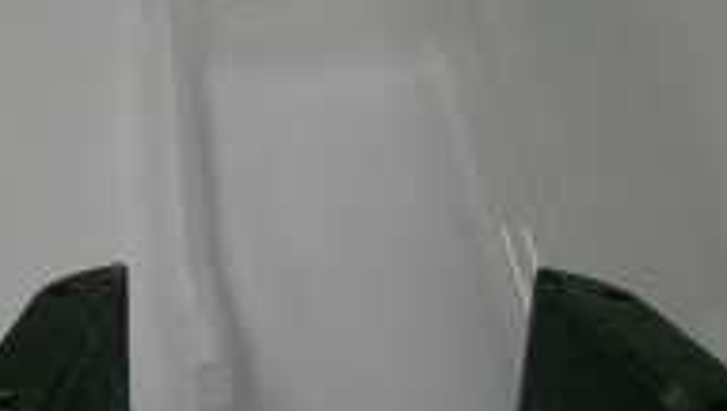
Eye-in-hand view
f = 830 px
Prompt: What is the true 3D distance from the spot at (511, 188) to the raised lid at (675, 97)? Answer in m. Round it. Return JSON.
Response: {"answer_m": 0.05}

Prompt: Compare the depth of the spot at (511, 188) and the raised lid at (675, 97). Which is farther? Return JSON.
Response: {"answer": "spot at (511, 188)"}

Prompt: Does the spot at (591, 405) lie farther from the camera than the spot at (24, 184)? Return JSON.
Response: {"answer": false}

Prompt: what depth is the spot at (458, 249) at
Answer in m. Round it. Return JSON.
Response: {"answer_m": 0.19}

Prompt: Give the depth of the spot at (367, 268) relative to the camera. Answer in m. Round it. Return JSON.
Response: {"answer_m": 0.19}

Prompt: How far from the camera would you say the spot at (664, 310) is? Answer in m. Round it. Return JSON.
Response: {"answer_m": 0.19}

